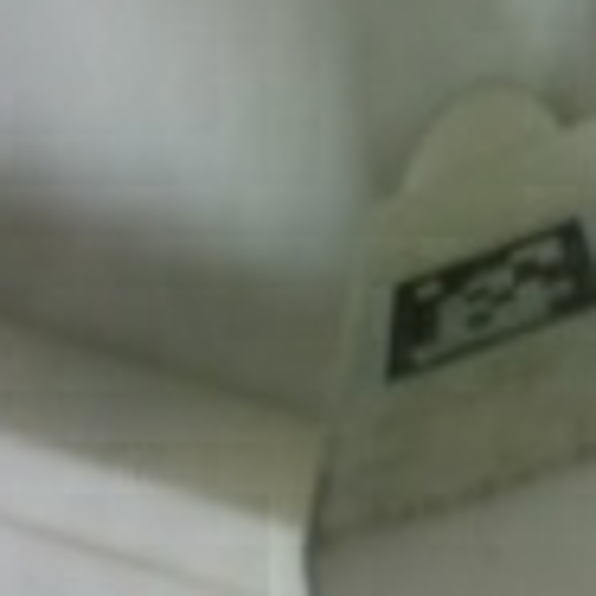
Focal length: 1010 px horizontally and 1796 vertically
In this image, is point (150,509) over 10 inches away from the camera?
no
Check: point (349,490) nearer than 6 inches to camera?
yes
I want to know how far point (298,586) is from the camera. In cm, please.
14.0
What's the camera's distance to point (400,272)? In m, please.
0.115
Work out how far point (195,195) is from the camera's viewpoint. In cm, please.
16.1
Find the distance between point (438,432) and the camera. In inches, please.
3.0
